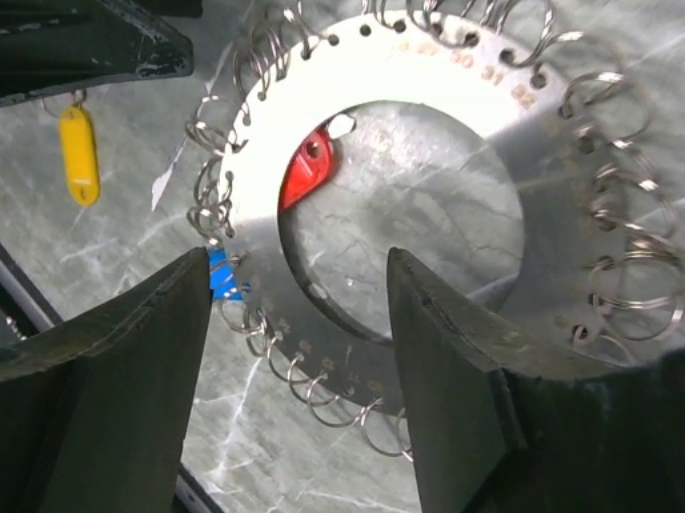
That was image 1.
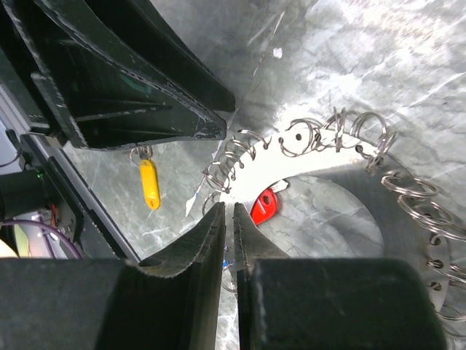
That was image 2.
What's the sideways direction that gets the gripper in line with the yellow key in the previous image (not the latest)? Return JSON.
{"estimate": "left"}
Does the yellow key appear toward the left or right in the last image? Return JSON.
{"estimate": "left"}
